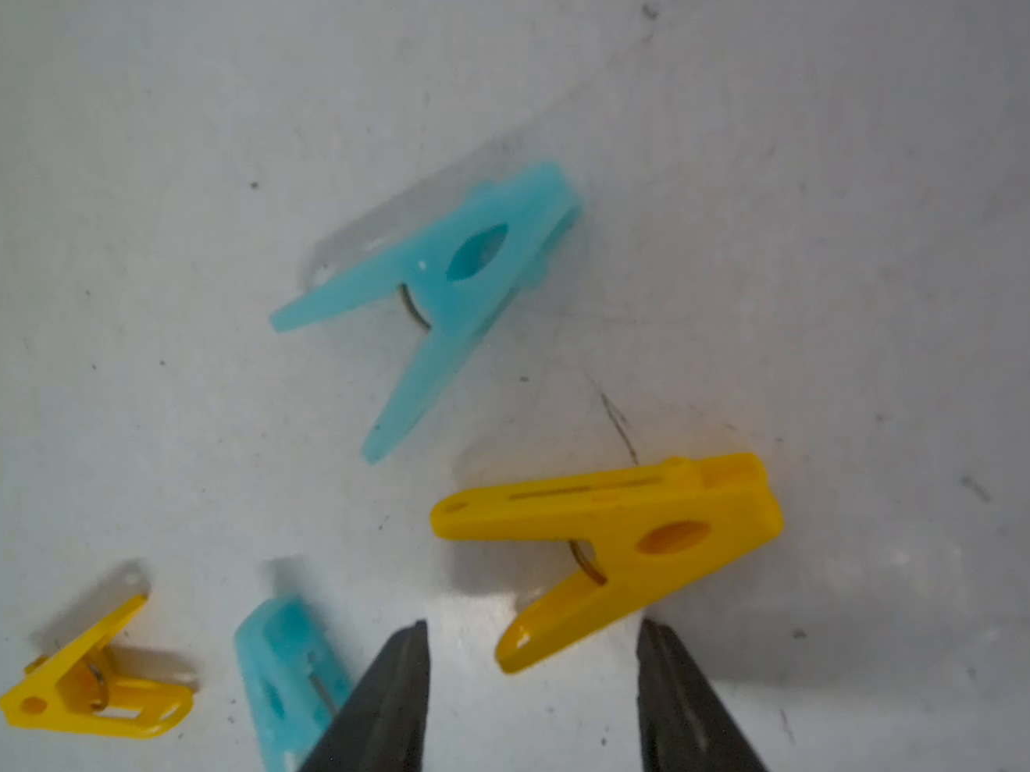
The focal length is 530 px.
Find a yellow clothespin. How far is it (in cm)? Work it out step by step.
Location: (71, 695)
Endpoints: (68, 645), (128, 737)
Apparent span = sqrt((128 - 68)^2 + (737 - 645)^2) = 110 px
True span ≈ 2.6 cm
Depth = focal length * true span / apparent span = 530 * 2.6 / 110 = 12.5 cm
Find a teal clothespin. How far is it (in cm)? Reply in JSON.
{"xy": [477, 255], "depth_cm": 8.1}
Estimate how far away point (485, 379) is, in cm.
9.3
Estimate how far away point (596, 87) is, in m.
0.079
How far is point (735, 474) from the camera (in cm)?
8.1
